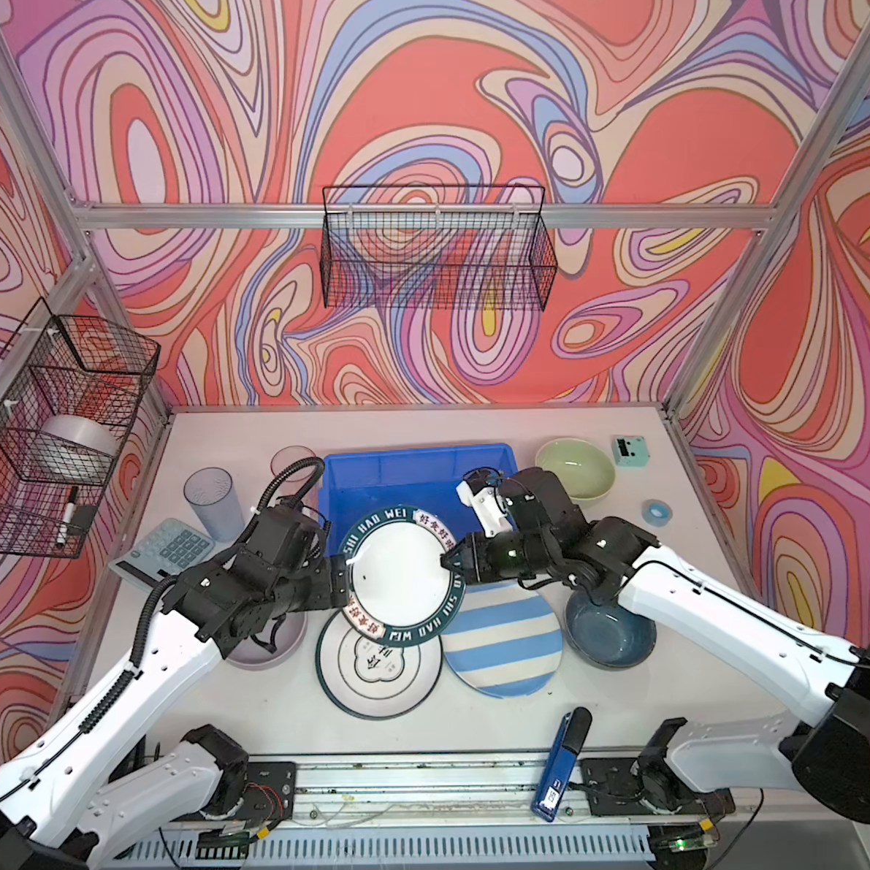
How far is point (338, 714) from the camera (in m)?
0.792
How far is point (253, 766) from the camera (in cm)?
75.7
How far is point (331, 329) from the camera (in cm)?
113.1
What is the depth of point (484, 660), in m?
0.863
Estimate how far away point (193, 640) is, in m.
0.474
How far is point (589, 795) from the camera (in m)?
0.738
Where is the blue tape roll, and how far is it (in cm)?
(652, 520), 104.3 cm
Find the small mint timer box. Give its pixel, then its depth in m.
(632, 451), 1.135 m
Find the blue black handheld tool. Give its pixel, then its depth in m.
(548, 800), 0.710 m
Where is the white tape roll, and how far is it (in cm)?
(85, 449), 71.6 cm
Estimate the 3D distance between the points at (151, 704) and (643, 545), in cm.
48.3
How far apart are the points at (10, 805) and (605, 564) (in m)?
0.531
